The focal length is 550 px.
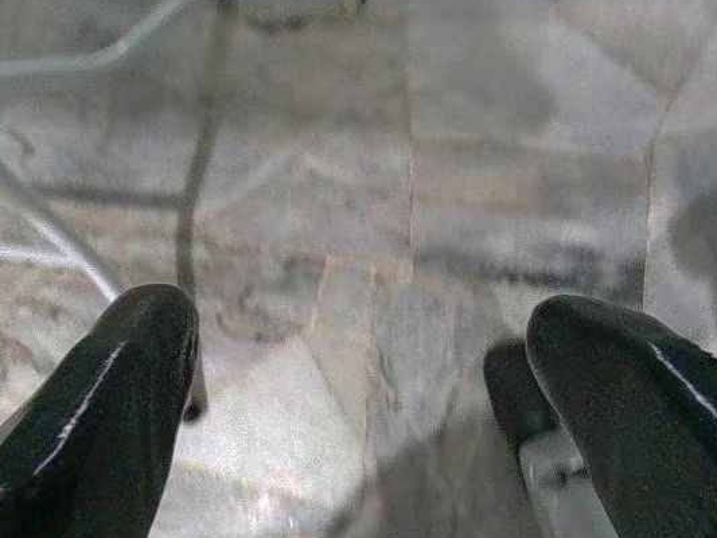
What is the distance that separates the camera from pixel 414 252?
0.67 metres

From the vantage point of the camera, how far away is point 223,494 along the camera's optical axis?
69.3 centimetres

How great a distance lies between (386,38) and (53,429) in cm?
71.7

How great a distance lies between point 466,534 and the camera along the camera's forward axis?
0.64m

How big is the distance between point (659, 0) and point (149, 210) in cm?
68.6

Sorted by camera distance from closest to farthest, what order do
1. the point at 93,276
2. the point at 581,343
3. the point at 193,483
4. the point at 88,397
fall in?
1. the point at 88,397
2. the point at 581,343
3. the point at 93,276
4. the point at 193,483

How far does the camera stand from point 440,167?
0.68m

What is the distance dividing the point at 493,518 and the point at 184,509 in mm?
396

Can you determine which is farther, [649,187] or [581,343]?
[649,187]

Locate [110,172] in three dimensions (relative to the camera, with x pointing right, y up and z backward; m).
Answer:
(-0.348, 0.135, -0.750)

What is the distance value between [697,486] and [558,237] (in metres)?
0.62

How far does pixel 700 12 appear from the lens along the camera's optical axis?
25.46 inches

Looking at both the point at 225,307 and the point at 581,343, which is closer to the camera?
the point at 581,343

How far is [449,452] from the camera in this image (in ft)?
2.12

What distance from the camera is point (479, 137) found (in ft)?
2.20

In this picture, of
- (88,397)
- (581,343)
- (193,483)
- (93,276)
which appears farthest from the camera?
(193,483)

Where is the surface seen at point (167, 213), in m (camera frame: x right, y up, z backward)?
(-0.261, 0.076, -0.731)

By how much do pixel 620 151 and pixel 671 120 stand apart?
6.6 cm

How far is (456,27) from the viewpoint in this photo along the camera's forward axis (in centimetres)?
68.8

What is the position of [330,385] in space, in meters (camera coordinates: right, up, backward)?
(-0.036, -0.147, -0.677)

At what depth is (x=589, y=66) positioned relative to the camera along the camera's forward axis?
2.165 feet

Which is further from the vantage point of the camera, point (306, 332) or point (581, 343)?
point (306, 332)

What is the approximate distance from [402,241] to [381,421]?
0.732 ft
